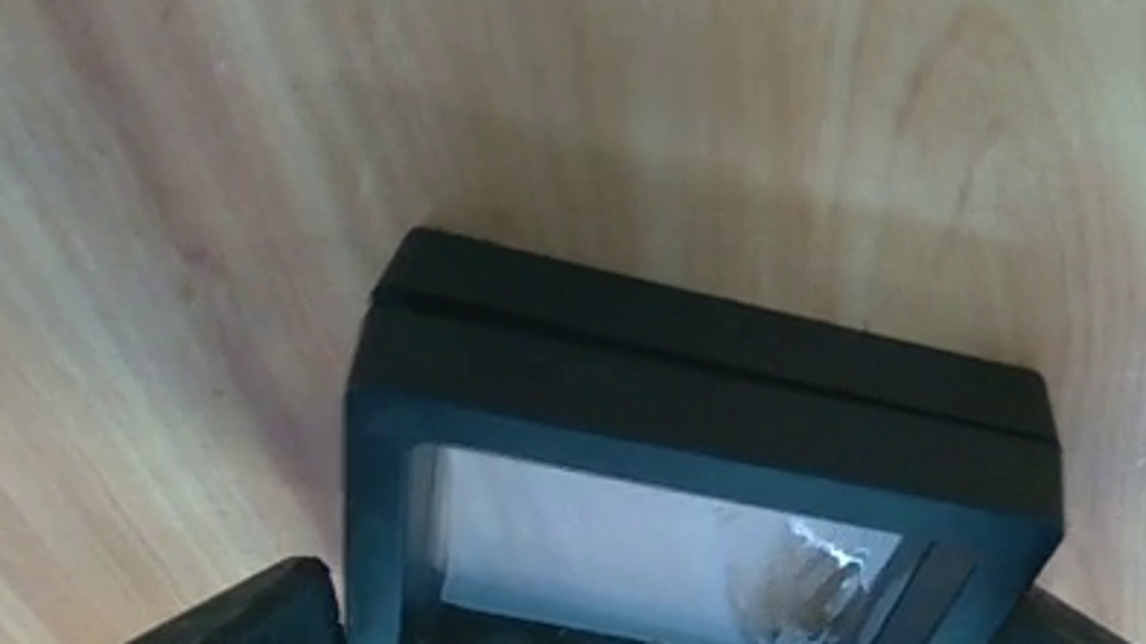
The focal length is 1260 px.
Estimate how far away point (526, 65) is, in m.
0.11
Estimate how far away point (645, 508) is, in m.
0.14
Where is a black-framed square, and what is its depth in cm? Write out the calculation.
Pixel: (683, 473)
Endpoints: (348, 473), (995, 626)
Size in the image = √((995 - 348)² + (626 - 473)²) = 665 px
Physical size ≈ 6.7 cm
Distance = focal length × physical size / size in the image = 1260 × 6.7 / 665 = 12.7 cm
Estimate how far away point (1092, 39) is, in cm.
10.3
